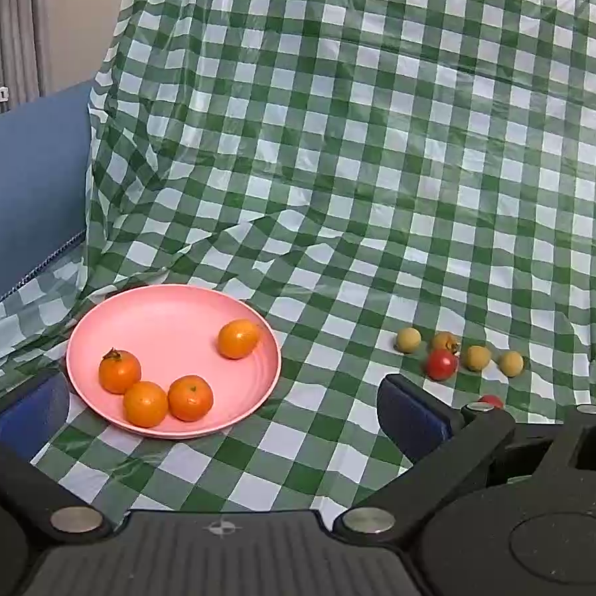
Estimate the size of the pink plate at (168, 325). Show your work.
Actual size ≈ 19.7 cm
Edges: (66, 362), (280, 362)
Size in pixels = 280 - 66 = 214 px
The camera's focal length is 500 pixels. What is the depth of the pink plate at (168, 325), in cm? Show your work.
Distance = focal length · actual size / size in pixels = 500 · 19.7 / 214 = 46.0 cm
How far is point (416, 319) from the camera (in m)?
0.536
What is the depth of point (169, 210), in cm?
68.0
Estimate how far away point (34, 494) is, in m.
0.061
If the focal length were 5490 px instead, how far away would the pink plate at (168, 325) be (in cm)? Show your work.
Distance = focal length · actual size / size in pixels = 5490 · 19.7 / 214 = 505.4 cm
